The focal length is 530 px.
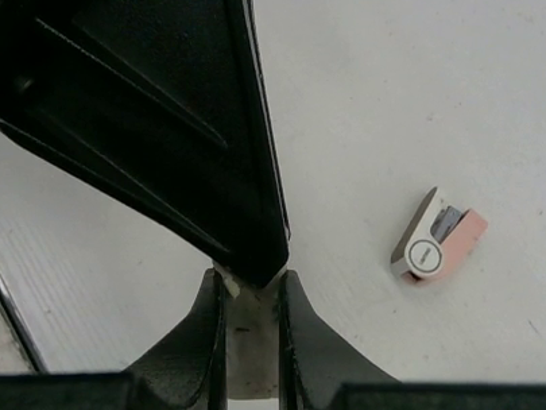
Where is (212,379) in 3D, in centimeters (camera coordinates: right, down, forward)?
(-0.9, 2.5, 7.6)

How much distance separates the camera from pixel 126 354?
315mm

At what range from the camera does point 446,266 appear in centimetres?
33.2

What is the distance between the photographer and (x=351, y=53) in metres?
0.41

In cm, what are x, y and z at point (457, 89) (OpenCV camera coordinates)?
(14.0, -8.7, 40.5)

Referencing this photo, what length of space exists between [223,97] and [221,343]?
5.1 cm

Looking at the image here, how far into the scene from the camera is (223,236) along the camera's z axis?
0.12m

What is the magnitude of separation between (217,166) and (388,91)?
30.6cm

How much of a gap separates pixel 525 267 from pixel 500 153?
0.09m

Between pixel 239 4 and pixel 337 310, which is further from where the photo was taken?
pixel 337 310

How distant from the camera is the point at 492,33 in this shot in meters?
0.43

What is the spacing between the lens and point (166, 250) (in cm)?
33.9

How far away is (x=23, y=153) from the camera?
349mm

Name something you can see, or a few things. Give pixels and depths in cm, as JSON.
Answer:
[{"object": "small white block", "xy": [251, 340], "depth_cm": 15.1}]

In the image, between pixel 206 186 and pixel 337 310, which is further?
pixel 337 310

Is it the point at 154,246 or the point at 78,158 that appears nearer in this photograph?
the point at 78,158

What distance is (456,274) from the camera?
356mm

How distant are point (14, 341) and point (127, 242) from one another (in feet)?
0.29
